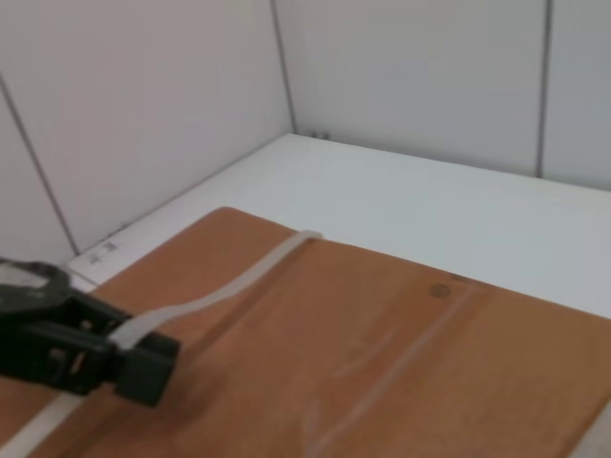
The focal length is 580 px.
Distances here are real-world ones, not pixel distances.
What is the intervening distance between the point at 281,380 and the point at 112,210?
0.371m

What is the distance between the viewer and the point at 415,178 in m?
0.753

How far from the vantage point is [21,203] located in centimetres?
66.0

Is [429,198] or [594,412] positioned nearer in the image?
[594,412]

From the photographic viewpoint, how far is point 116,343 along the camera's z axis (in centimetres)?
40.0

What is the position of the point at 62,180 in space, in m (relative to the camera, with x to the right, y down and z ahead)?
(-0.291, -0.058, 0.679)

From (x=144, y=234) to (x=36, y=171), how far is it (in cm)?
15.1

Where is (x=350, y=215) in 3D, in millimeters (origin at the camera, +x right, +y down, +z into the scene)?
(48, -19, 706)

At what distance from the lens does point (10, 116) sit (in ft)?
2.036

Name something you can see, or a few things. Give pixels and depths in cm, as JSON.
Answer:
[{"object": "box", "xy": [381, 352], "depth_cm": 50.5}]

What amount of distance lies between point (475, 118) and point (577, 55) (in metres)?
0.138

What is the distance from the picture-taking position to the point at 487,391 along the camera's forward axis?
45.0 centimetres

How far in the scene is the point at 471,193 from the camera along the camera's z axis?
2.293 ft

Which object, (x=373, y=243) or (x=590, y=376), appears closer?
(x=590, y=376)

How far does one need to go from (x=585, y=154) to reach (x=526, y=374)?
1.030 ft

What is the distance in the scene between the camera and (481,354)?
0.482 metres

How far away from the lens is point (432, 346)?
0.499 metres

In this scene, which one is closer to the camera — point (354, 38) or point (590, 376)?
point (590, 376)
